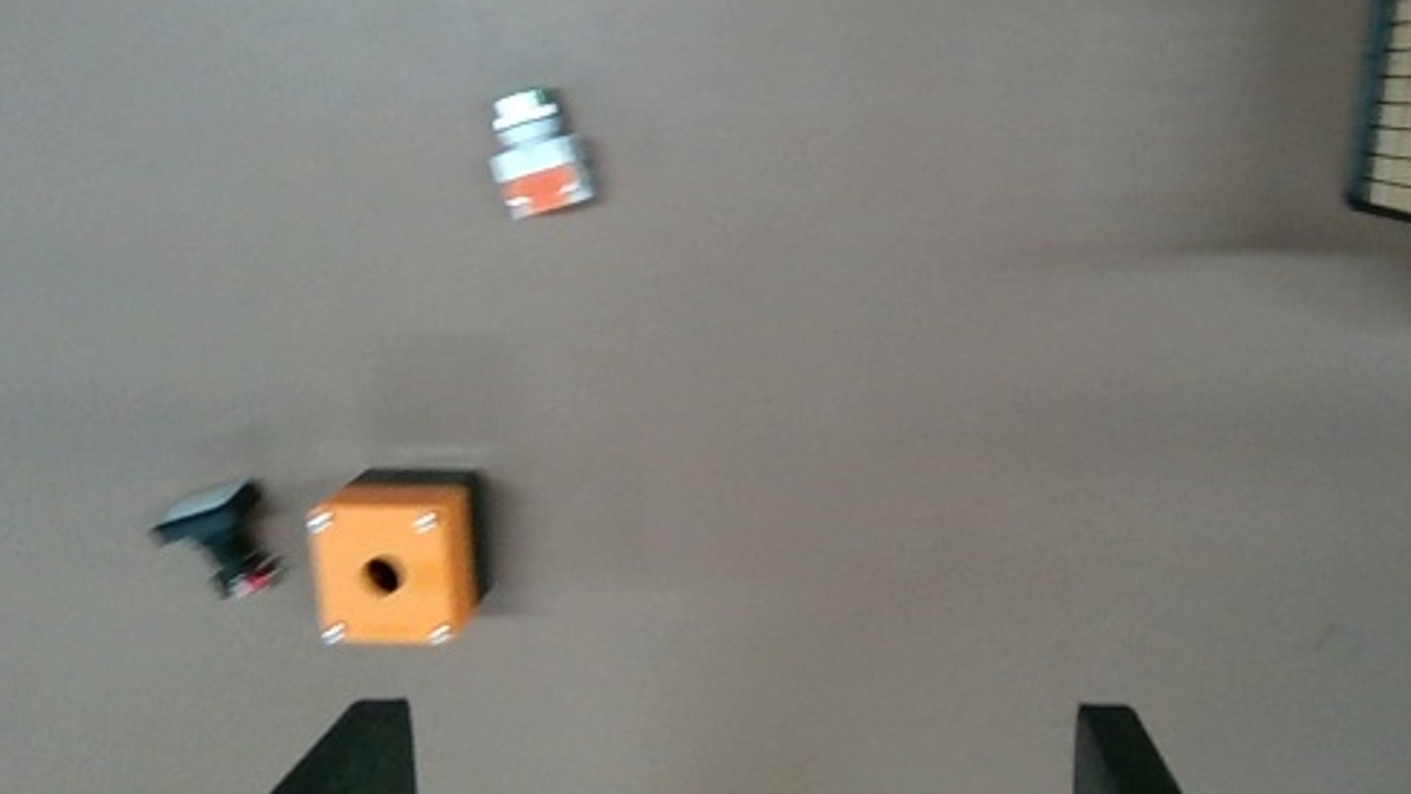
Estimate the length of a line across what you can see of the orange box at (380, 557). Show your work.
Actual span: about 8.9 cm
Edges: (314, 557), (485, 557)
Span in pixels = 485 - 314 = 171 px
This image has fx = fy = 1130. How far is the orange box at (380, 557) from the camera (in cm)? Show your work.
Distance = focal length * actual span / span in pixels = 1130 * 8.9 / 171 = 58.8 cm
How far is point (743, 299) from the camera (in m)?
0.61
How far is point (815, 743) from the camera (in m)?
0.67
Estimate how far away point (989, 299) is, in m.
0.61
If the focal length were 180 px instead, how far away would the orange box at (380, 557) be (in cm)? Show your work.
Distance = focal length * actual span / span in pixels = 180 * 8.9 / 171 = 9.4 cm
